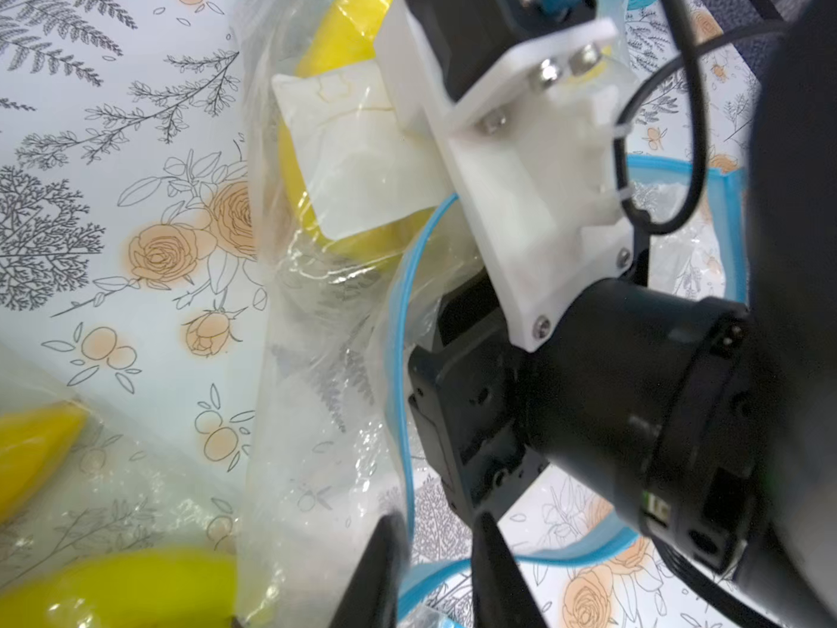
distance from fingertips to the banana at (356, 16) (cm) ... 16.0
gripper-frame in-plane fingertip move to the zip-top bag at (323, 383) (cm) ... left 4.9 / down 2.6
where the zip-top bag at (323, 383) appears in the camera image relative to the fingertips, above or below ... above
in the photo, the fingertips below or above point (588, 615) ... above
